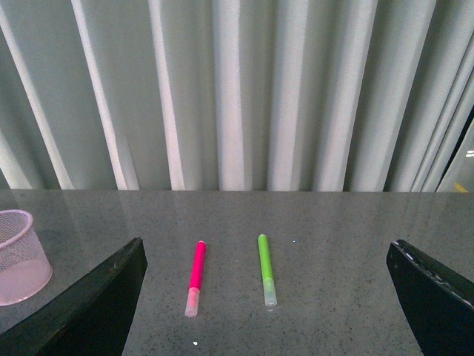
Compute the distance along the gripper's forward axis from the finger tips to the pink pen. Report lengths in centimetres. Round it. The pink pen is 25 cm ahead.
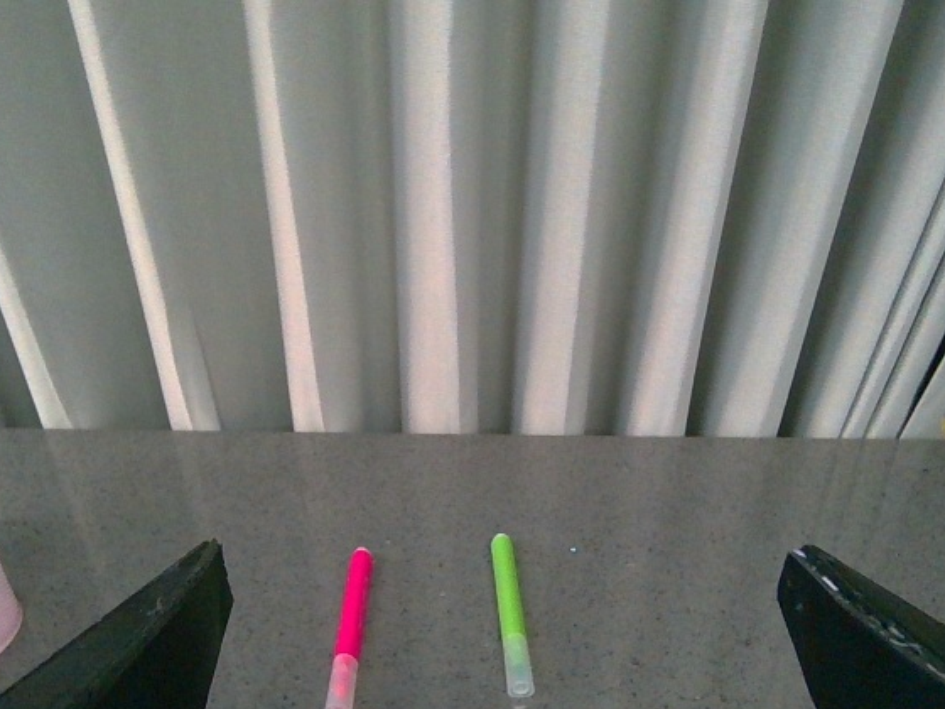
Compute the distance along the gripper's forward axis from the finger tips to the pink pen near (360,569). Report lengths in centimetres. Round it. The pink pen is 28 cm ahead.
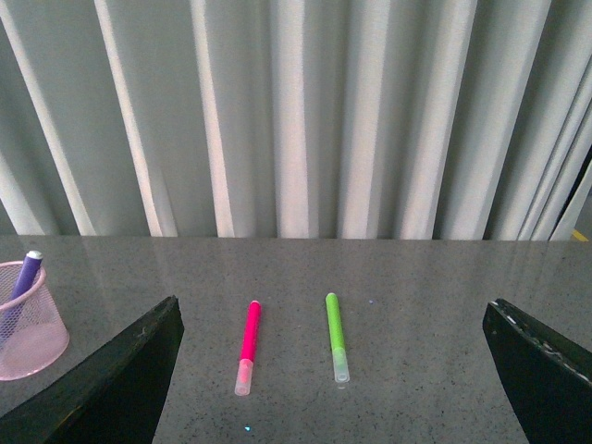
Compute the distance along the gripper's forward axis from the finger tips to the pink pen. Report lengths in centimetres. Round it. The pink pen is 25 cm ahead.
